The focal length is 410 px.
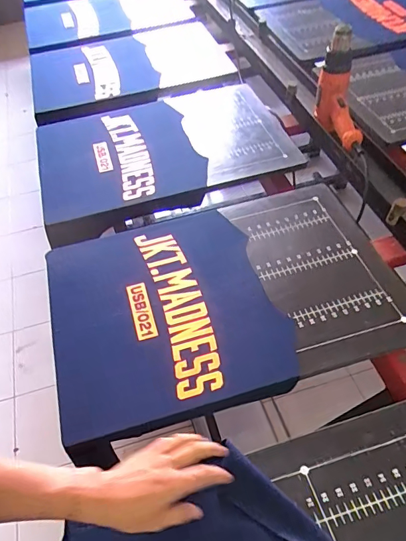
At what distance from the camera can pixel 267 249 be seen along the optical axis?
805 millimetres

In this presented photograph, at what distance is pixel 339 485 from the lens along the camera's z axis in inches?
20.71

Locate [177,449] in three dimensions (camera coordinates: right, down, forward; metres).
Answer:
(-0.032, 0.220, 0.502)

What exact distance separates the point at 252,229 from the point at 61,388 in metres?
0.464

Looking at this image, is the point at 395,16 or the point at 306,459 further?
the point at 395,16

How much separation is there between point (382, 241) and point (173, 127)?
23.42 inches

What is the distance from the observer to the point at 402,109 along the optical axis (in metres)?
1.099

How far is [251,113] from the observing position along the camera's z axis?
1143 mm

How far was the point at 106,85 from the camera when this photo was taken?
132.3 centimetres

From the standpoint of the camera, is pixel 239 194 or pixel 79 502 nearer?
pixel 79 502

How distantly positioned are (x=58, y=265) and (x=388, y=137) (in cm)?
79.7

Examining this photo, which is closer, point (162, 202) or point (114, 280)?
point (114, 280)

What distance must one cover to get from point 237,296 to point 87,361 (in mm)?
281

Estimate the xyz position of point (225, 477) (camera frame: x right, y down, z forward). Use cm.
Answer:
(2.7, 25.4, 49.9)

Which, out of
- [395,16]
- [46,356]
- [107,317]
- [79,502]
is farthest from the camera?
[46,356]

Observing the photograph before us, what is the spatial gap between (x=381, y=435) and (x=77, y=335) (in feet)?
1.634

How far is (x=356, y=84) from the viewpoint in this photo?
1205mm

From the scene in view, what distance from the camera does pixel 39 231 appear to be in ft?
7.817

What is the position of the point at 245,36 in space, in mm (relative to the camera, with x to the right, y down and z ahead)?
(140, -782, 1423)

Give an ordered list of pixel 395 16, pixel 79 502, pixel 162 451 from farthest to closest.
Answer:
pixel 395 16 → pixel 162 451 → pixel 79 502

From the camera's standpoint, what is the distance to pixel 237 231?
2.802ft

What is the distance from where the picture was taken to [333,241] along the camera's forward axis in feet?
2.640

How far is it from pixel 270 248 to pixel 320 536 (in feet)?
1.579
